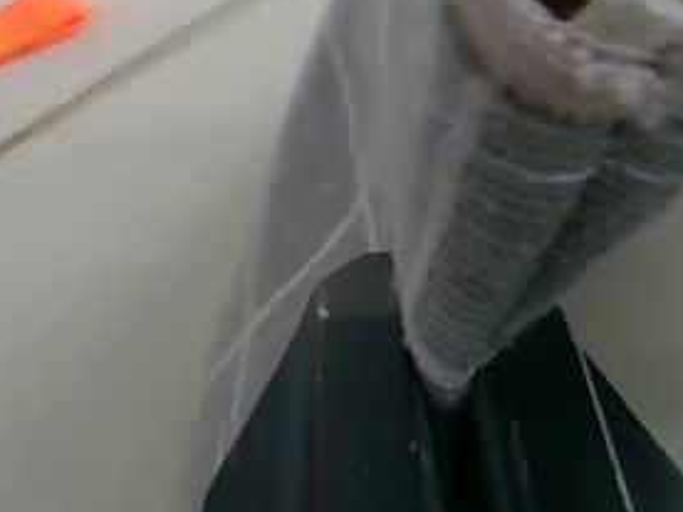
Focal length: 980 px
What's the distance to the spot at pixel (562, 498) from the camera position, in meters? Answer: 0.060 meters.
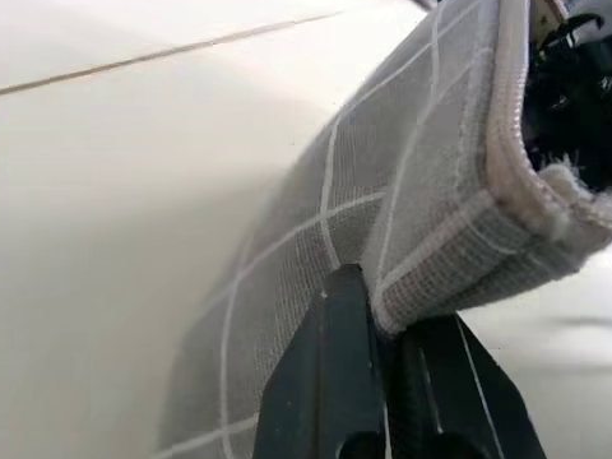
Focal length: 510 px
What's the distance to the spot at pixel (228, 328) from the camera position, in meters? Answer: 0.136 meters.
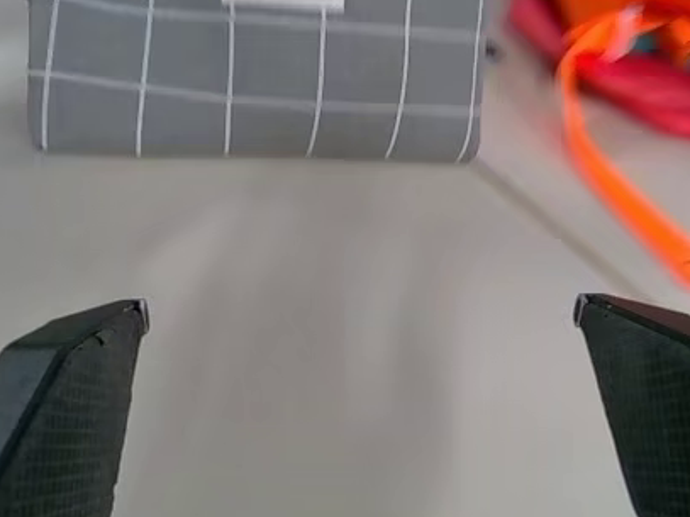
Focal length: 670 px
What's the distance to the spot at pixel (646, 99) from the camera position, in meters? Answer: 0.418 meters.
